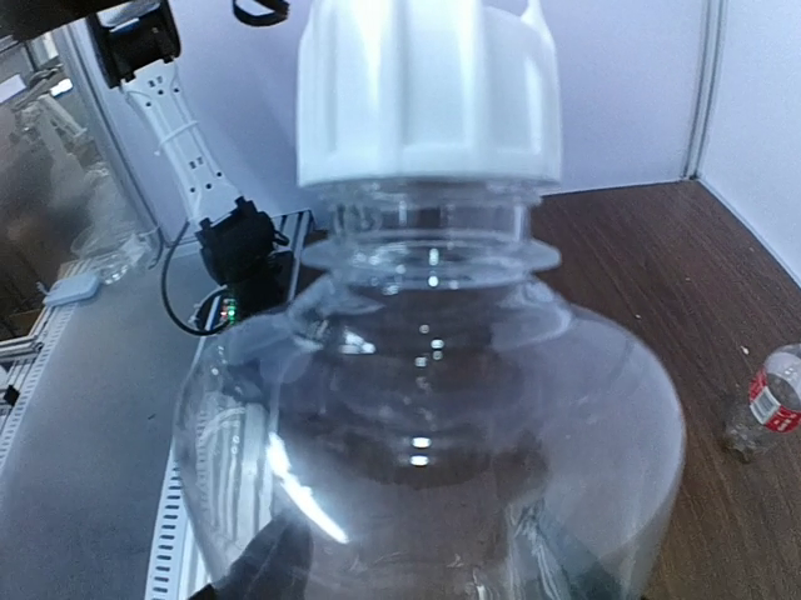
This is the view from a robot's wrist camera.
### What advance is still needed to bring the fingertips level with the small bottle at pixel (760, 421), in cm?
13.1 cm

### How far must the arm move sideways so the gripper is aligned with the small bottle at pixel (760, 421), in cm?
29.0 cm right

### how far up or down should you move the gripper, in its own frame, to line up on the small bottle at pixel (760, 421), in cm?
10.9 cm down

